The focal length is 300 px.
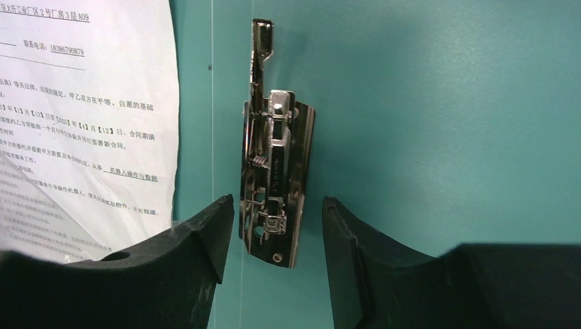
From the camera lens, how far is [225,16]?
0.137 meters

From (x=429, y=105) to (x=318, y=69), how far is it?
5.1 cm

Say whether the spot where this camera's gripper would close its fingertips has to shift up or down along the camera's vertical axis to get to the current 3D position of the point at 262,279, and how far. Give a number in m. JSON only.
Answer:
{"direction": "down", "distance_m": 0.054}

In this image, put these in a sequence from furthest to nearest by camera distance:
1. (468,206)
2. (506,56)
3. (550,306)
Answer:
(468,206) > (506,56) > (550,306)

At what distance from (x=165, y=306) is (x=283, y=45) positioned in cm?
11.4

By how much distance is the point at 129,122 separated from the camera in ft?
0.568

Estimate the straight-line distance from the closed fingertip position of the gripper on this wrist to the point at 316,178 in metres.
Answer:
0.025

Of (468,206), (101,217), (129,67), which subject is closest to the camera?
(468,206)

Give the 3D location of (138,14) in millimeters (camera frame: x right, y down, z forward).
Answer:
(-77, -77, 148)

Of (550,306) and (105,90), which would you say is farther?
(105,90)

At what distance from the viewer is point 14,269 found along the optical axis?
3.4 centimetres

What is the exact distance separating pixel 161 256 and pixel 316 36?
4.21 inches

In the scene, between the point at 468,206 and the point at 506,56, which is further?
the point at 468,206

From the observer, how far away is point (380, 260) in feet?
0.219

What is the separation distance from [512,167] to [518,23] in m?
0.058

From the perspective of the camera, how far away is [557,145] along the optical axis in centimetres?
12.1

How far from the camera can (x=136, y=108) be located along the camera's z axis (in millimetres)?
169

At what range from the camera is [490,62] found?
0.383ft

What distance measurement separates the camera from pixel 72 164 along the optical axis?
198 mm

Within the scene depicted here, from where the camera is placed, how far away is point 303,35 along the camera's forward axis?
13.2 centimetres

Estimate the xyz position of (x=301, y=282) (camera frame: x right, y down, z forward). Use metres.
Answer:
(0.007, 0.070, 0.182)

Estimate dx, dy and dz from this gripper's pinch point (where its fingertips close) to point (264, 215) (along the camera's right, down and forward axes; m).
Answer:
(-0.006, 0.007, 0.006)

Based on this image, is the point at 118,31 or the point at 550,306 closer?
the point at 550,306

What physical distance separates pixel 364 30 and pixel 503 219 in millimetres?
108

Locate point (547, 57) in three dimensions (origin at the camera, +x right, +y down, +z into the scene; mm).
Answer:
(97, -42, 112)

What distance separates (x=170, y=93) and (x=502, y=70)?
0.509 ft

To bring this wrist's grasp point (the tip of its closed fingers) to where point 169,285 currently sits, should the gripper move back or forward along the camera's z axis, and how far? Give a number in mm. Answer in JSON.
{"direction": "back", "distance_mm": 80}
